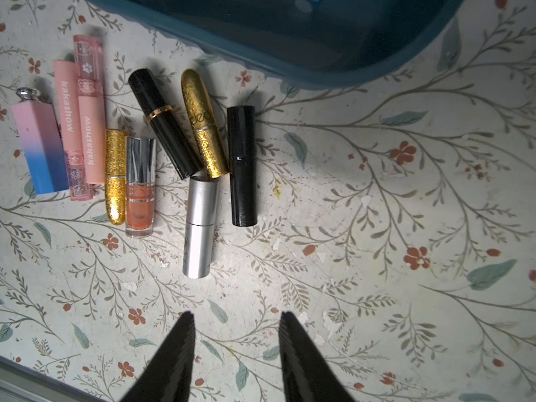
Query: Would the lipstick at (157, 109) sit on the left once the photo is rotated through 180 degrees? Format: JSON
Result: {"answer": "no"}
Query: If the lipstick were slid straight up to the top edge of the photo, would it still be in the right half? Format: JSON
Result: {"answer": "no"}
